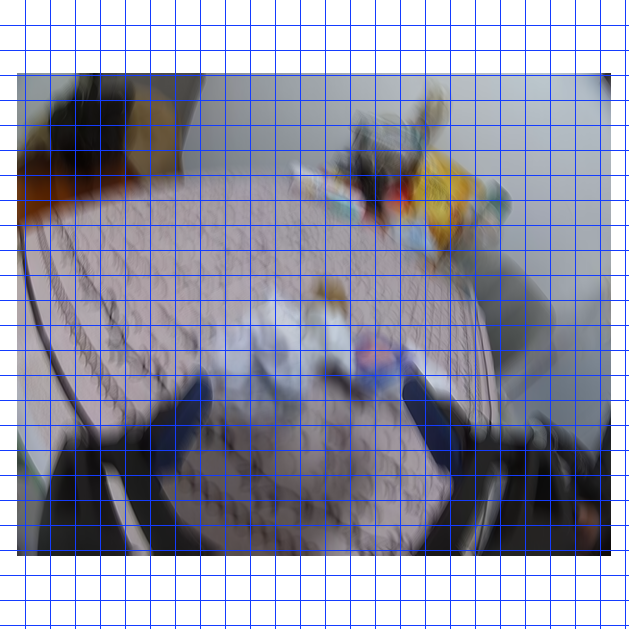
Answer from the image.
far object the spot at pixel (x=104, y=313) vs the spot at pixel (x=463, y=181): The spot at pixel (x=463, y=181).
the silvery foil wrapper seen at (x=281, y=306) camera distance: 21 cm.
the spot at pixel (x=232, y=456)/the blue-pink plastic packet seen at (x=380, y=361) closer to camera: The spot at pixel (x=232, y=456).
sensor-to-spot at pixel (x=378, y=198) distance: 81 cm.
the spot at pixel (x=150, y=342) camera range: 16 cm.
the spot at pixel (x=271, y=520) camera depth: 11 cm.
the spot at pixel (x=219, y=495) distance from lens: 11 cm.
